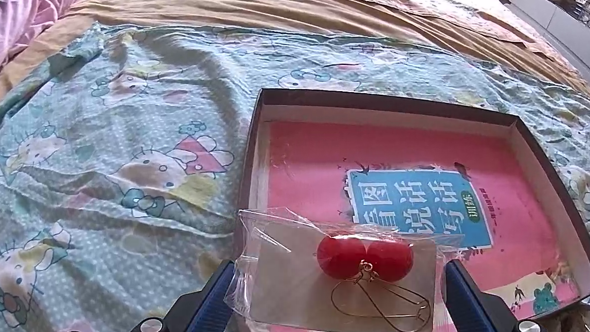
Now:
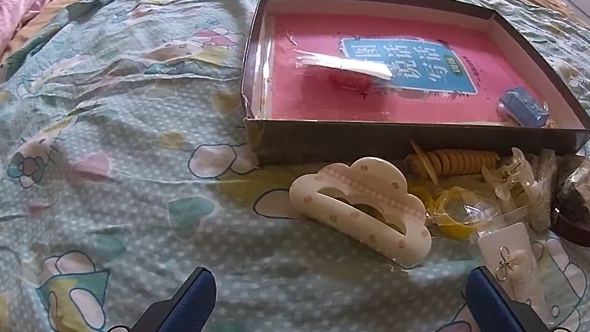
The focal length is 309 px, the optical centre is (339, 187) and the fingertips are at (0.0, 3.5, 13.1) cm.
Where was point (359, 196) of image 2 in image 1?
out of view
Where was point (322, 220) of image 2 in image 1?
out of view
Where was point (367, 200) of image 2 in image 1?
out of view
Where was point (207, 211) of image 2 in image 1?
out of view
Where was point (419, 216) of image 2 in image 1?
out of view
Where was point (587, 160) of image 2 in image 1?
out of view
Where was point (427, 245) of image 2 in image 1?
out of view
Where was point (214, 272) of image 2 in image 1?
out of view
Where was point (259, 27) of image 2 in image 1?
[252, 154]
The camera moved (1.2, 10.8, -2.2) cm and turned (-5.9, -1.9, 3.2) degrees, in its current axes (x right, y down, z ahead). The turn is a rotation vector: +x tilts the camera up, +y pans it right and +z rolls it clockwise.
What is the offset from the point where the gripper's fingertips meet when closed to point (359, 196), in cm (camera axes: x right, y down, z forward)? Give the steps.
Same point in image 1: out of view, so can't triangulate
Estimated depth ≈ 15.6 cm
Right of the camera = (x - centre x) · depth / focal length = (359 - 339) · 15.6 / 309 = 1.0 cm
Down from the camera = (y - centre y) · depth / focal length = (196 - 187) · 15.6 / 309 = 0.5 cm
From the fingertips = (right, down, depth) - fingertips = (1.0, 0.5, 15.6) - (0.0, 3.5, 13.1) = (1.0, -3.0, 2.5) cm
Would closing now pinch that exact spot? no
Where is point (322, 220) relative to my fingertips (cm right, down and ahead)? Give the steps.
Same point in image 1: out of view, so can't triangulate
Estimated depth ≈ 15.6 cm
Right of the camera = (x - centre x) · depth / focal length = (322 - 339) · 15.6 / 309 = -0.9 cm
Down from the camera = (y - centre y) · depth / focal length = (220 - 187) · 15.6 / 309 = 1.7 cm
From the fingertips = (right, down, depth) - fingertips = (-0.9, 1.7, 15.6) - (0.0, 3.5, 13.1) = (-0.9, -1.8, 2.5) cm
Would closing now pinch that exact spot? no
